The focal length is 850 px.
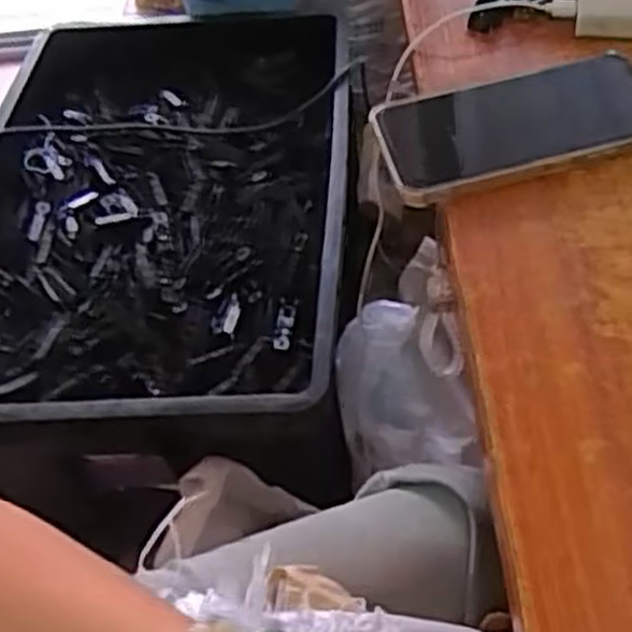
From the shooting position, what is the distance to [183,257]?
921 millimetres

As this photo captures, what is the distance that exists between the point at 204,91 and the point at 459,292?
31.14 inches

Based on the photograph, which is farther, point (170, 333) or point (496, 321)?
point (170, 333)

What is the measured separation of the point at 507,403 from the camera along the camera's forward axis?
386 mm

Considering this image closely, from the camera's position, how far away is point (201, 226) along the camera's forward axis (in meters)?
0.949

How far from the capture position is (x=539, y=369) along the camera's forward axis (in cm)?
39.7

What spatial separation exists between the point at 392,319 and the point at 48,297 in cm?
35.5

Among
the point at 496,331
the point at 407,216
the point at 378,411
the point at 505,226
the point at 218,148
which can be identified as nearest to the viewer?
the point at 496,331

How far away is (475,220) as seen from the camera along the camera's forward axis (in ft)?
1.491

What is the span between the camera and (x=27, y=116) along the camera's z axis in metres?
1.076

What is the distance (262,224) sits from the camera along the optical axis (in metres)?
0.943

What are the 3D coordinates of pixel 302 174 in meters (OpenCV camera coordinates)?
(-0.015, -0.166, 0.983)

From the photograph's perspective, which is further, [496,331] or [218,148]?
[218,148]

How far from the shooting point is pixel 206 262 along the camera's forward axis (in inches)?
35.96

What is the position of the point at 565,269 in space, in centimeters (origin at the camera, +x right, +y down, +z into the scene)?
(12.9, -2.5, 43.0)

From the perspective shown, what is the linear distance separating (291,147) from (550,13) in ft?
1.610

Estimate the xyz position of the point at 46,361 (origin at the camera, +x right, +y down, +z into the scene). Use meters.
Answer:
(-0.261, 0.040, 0.876)

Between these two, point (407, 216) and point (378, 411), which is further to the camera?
point (407, 216)

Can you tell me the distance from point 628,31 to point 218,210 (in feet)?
1.773

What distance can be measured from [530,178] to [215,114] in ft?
2.177

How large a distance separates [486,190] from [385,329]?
0.399 m

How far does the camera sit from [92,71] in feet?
3.751

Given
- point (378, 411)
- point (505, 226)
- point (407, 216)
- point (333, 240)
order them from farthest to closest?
point (407, 216) > point (378, 411) > point (333, 240) > point (505, 226)
